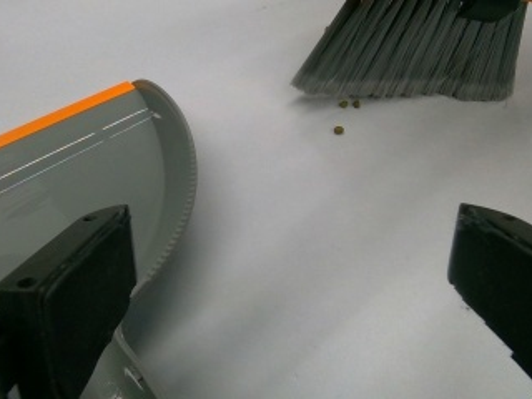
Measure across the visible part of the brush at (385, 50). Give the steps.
Actual span ≈ 12.5 cm
Edges: (313, 50), (517, 50)
Span in the image = 517 − 313 = 204 px
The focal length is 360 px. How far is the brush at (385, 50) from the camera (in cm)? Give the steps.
Depth = focal length × actual span / span in the image = 360 × 12.5 / 204 = 22.1 cm
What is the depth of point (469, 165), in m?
0.204
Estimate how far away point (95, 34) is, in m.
0.269
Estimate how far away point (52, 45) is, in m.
0.261
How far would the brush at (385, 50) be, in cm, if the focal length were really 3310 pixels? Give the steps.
Depth = focal length × actual span / span in the image = 3310 × 12.5 / 204 = 202.8 cm
